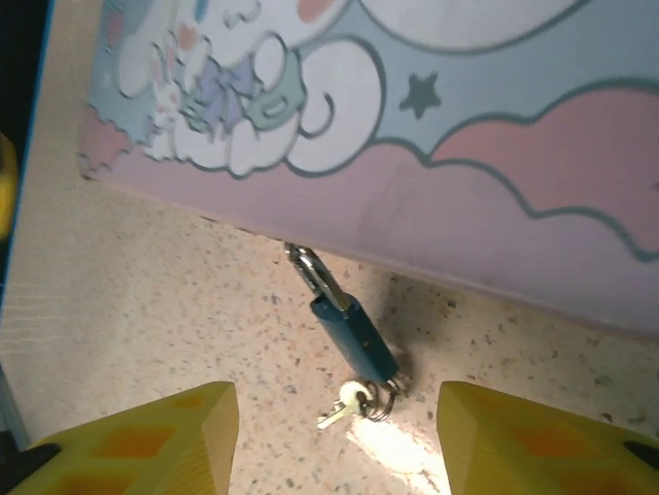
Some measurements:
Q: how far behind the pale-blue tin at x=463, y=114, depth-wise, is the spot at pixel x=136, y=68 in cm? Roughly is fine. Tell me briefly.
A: It's 6cm deeper.
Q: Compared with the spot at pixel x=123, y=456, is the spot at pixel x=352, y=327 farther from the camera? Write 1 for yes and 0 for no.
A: 1
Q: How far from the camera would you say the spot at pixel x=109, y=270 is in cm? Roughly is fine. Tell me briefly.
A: Approximately 30cm.
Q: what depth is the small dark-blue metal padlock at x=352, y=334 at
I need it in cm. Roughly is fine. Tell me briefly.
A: I'd estimate 11cm.
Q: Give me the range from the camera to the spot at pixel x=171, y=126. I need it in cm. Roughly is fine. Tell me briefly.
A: Maybe 9cm.
